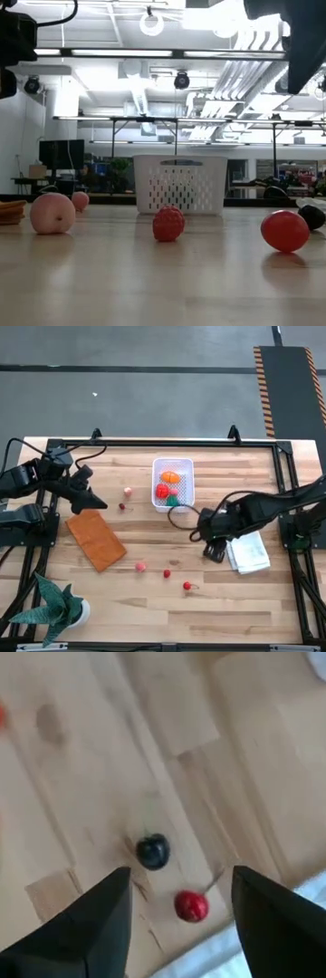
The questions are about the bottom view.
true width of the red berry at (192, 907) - 23 millimetres.
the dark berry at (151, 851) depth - 240 millimetres.
